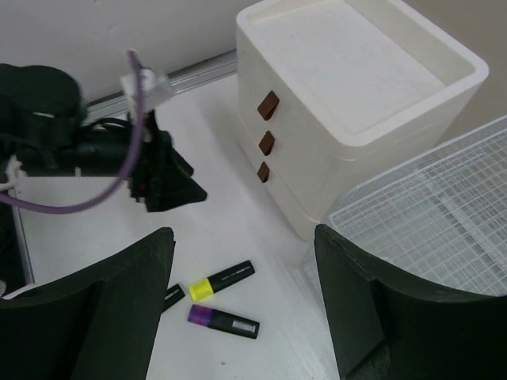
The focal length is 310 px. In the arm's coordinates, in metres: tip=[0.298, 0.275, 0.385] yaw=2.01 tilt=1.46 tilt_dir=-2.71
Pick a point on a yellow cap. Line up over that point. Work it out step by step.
Yellow cap: at (201, 289)
Spot straight below the gripper: (241, 344)
Gap right in the image: about -0.063 m
Gap up in the image: about 0.074 m
Image right, in the arm's axes = (cos(yaw), sin(yaw)) = (cos(2.01), sin(2.01)) = (-0.425, 0.905)
Image up, in the arm's axes = (-sin(yaw), cos(yaw)) = (-0.905, -0.425)
Move = gap right * image right + gap up * image up = -0.063 * (-0.425, 0.905) + 0.074 * (-0.905, -0.425) = (-0.040, -0.088) m
New position = tip + move = (0.298, 0.275) + (-0.040, -0.088) = (0.258, 0.187) m
Distance to move = sqrt((-0.040)^2 + (-0.088)^2) = 0.097 m
Lined up already (within 0.02 m)? 0.097 >= 0.02, so no
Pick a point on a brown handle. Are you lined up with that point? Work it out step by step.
Brown handle: at (268, 106)
Spot straight below the gripper: (241, 344)
Gap right in the image: about 0.028 m
Gap up in the image: about 0.249 m
Image right, in the arm's axes = (cos(yaw), sin(yaw)) = (cos(2.01), sin(2.01)) = (-0.425, 0.905)
Image up, in the arm's axes = (-sin(yaw), cos(yaw)) = (-0.905, -0.425)
Move = gap right * image right + gap up * image up = 0.028 * (-0.425, 0.905) + 0.249 * (-0.905, -0.425) = (-0.237, -0.080) m
New position = tip + move = (0.298, 0.275) + (-0.237, -0.080) = (0.061, 0.195) m
Distance to move = sqrt((-0.237)^2 + (-0.080)^2) = 0.250 m
Lined up (within 0.02 m)? 0.250 >= 0.02, so no
